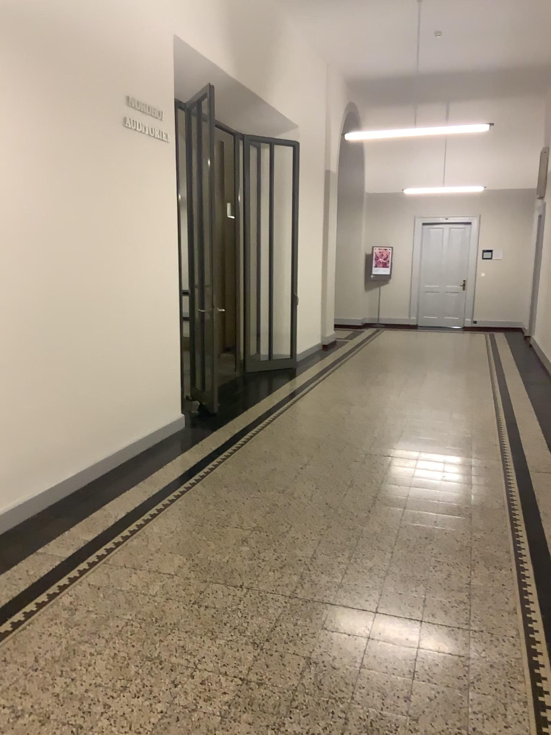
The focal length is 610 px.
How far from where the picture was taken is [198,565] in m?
3.14

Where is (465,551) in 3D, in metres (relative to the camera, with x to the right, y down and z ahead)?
(1.03, 1.03, 3.30)

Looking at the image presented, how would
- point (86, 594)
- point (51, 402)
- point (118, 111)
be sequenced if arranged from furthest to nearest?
1. point (118, 111)
2. point (51, 402)
3. point (86, 594)

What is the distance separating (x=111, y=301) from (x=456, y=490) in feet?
8.99

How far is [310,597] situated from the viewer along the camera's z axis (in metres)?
2.85

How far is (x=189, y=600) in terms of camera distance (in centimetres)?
282

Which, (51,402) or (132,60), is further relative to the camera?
(132,60)

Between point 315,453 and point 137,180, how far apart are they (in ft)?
8.24

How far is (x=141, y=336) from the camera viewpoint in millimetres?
4824

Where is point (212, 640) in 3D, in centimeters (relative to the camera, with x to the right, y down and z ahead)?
(-26, 116, 252)

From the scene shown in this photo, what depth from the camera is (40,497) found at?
3812mm

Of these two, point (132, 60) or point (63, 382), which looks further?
point (132, 60)

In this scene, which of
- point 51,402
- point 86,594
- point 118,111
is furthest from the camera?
point 118,111

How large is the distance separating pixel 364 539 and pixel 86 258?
253 cm

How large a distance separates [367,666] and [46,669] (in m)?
1.23

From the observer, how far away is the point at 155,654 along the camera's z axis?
2426mm

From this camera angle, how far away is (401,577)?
303 centimetres

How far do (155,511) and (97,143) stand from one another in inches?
96.5

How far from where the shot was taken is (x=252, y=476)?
174 inches

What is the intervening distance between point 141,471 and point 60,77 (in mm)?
2659

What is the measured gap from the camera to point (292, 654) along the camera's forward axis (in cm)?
243

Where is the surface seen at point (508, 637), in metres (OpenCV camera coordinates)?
(0.98, 1.16, 2.57)

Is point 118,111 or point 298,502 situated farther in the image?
point 118,111
